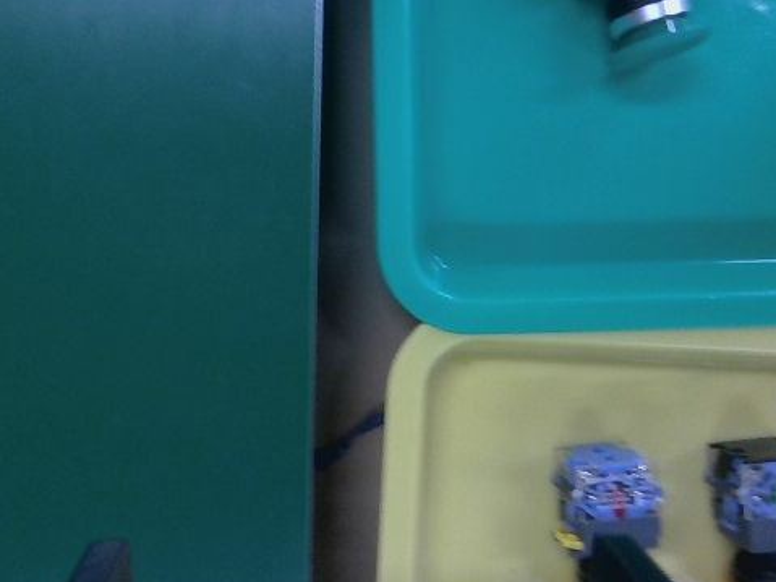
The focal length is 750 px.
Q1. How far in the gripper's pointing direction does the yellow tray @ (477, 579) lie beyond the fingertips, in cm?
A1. Close to 17.0 cm.

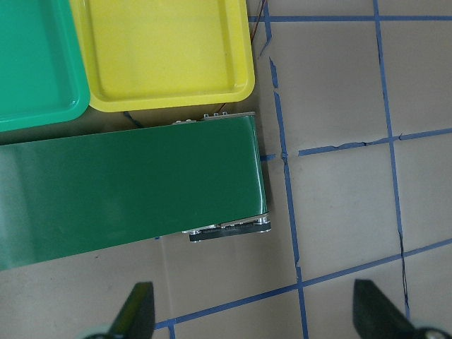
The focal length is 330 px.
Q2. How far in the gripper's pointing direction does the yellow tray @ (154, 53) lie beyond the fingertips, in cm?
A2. Close to 36.8 cm.

